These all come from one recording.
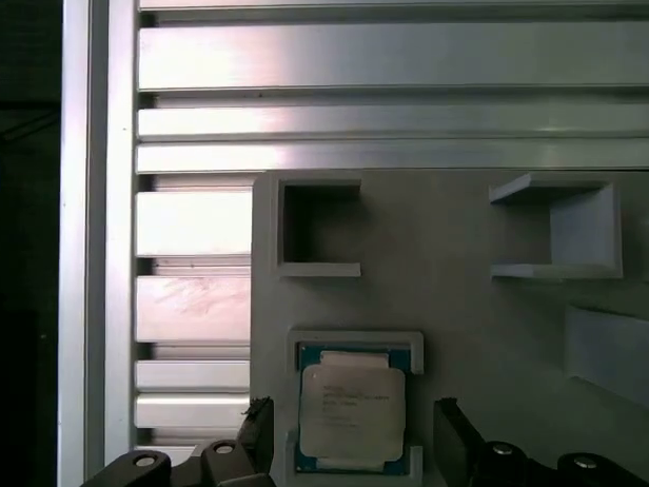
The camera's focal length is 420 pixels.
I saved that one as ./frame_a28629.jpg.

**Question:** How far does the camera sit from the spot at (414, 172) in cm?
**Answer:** From the look of it, the spot at (414, 172) is 19 cm from the camera.

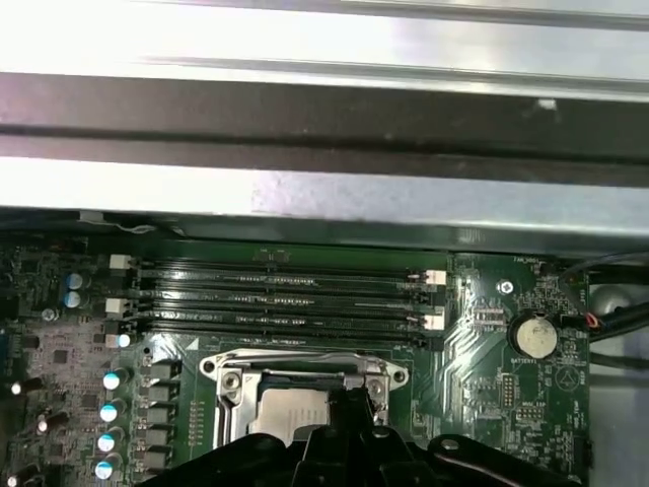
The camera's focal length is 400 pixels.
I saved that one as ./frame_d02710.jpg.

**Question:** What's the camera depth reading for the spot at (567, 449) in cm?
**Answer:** Measured from the camera, the spot at (567, 449) is 20 cm away.

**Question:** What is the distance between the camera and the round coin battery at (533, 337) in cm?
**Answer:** The round coin battery at (533, 337) lies at roughly 20 cm from the camera.

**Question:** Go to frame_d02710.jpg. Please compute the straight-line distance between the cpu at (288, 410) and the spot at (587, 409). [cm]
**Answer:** The straight-line distance between the cpu at (288, 410) and the spot at (587, 409) is 15 cm.

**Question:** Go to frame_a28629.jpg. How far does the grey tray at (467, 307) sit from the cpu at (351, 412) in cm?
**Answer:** A straight line from the cpu at (351, 412) to the grey tray at (467, 307) would be 7 cm long.

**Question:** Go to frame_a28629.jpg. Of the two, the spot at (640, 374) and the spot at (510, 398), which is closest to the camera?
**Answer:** Out of the spot at (640, 374) and the spot at (510, 398), closest to the camera is the spot at (640, 374).

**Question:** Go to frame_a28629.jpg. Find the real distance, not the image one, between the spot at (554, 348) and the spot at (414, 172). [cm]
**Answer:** The straight-line distance between the spot at (554, 348) and the spot at (414, 172) is 10 cm.

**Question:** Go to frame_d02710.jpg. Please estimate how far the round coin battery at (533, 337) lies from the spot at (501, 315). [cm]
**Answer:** The vector from the round coin battery at (533, 337) to the spot at (501, 315) has a length of 2 cm.

